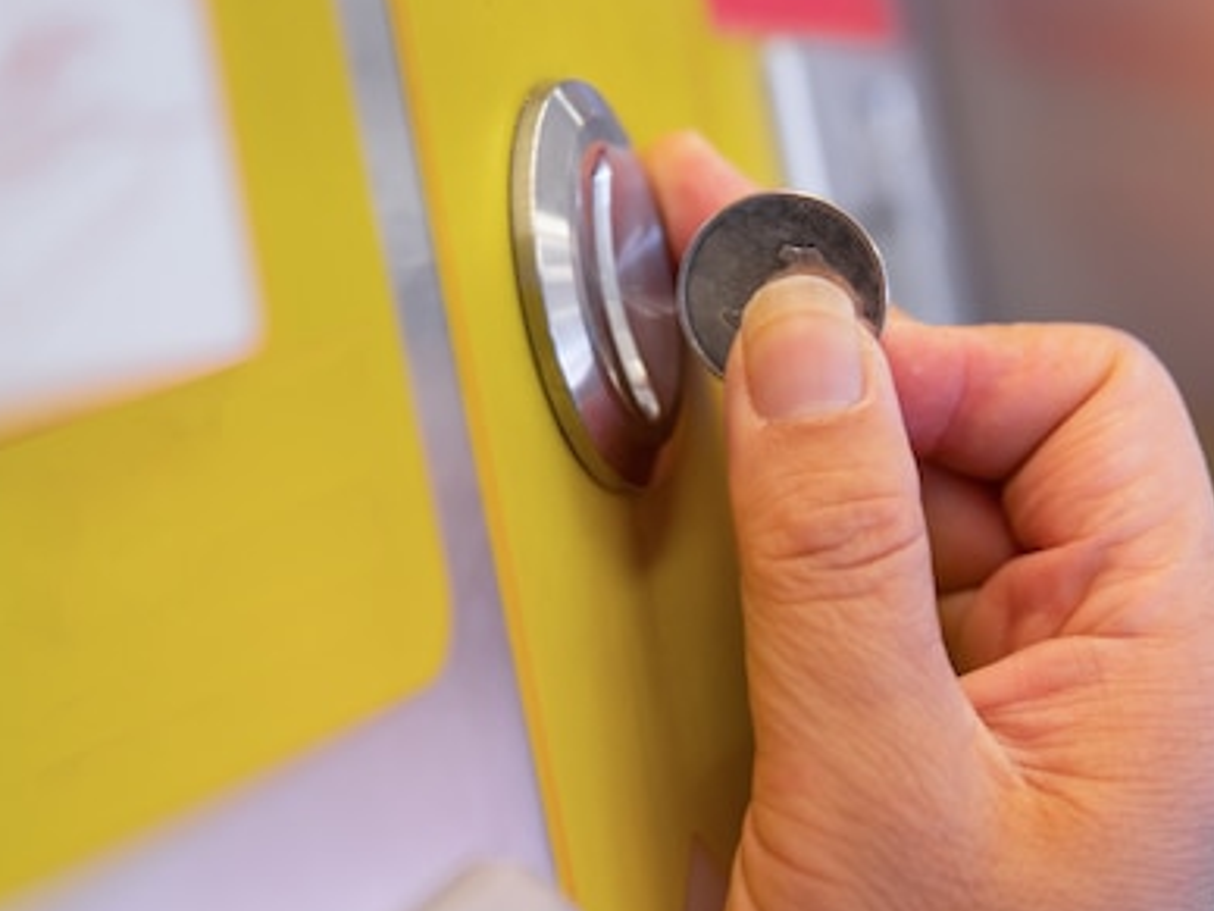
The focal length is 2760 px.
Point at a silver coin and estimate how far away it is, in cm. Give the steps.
Location: (768, 258)
Edges: (677, 292), (868, 236)
Size in pixels = √((868 − 677)² + (292 − 236)²) = 199 px
Physical size ≈ 2.3 cm
Distance from the camera = focal length × physical size ÷ size in pixels = 2760 × 2.3 ÷ 199 = 31.9 cm
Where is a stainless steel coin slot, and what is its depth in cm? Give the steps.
Location: (596, 283)
Edges: (558, 86), (633, 486)
Size in pixels = √((633 − 558)² + (486 − 86)²) = 407 px
Physical size ≈ 4.6 cm
Distance from the camera = focal length × physical size ÷ size in pixels = 2760 × 4.6 ÷ 407 = 31.2 cm
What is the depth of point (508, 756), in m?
0.278
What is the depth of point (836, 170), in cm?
39.8
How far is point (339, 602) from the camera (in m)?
0.257
